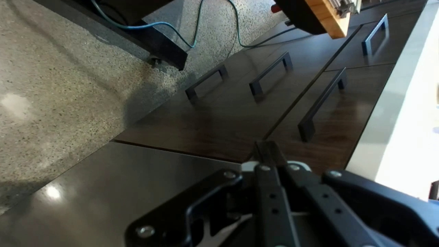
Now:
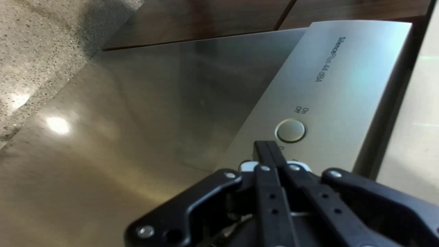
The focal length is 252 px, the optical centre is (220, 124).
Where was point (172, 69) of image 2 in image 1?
[164, 176]
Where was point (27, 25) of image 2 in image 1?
[60, 114]
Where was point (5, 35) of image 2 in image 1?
[39, 120]
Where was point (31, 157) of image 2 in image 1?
[23, 233]
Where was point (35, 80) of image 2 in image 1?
[50, 158]
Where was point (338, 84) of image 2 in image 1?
hidden
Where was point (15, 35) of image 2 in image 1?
[48, 120]
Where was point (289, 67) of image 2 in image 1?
hidden
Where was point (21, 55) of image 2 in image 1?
[46, 136]
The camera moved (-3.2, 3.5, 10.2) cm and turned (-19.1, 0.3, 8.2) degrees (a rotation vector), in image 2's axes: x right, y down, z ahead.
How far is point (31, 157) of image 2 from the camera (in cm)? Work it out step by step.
In image 1: (23, 233)
Lens distortion: small
Corrected for the turn = (23, 233) rotated by (19.1, -0.3, -8.2) degrees = (50, 167)
Disparity in x = 50 - 31 = 19 px
Pixels from centre = 50 - 220 = -170 px
Depth = (focal length * move right - pixels from centre * move ahead) / disparity = (252 * (-3.2) - (-170) * 10.2) / 19 = (-806.4 - (-1734)) / 19 = 927.6 / 19 = 48.8 cm
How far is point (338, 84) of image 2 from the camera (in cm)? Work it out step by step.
In image 1: hidden, so can't triangulate
Depth ~ 20.4 cm
